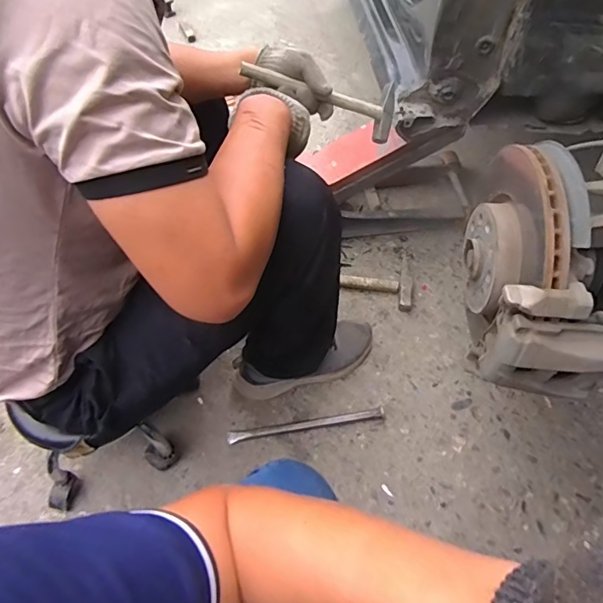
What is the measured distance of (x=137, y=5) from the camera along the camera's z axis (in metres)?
0.329

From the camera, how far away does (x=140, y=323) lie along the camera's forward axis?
21.67 inches

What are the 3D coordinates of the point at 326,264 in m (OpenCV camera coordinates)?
(0.030, -0.048, 0.603)

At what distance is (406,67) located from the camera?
2.784 feet

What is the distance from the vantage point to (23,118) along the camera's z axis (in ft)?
1.098

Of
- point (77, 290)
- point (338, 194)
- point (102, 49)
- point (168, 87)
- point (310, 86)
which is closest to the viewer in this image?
point (102, 49)

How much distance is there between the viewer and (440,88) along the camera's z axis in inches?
31.85

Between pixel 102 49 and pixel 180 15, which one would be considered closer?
pixel 102 49

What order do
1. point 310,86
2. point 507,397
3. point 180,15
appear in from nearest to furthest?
point 310,86 → point 507,397 → point 180,15

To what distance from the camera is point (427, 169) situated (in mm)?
1223

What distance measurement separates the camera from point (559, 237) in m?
0.520

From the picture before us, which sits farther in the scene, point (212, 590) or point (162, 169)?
point (162, 169)

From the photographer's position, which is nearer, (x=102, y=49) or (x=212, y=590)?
(x=212, y=590)

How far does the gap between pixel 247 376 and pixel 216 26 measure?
49.81 inches

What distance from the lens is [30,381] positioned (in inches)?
21.60

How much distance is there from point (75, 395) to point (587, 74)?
89.6 cm

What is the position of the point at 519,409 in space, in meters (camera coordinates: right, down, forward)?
(0.410, 0.202, 0.932)

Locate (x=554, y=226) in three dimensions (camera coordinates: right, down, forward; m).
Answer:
(0.270, -0.081, 0.521)

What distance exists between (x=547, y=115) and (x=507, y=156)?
0.296m

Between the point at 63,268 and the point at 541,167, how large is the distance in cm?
54.0

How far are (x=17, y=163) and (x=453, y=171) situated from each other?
105.9cm

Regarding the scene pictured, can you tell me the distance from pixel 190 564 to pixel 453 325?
0.852 m

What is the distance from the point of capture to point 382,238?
1.146 m
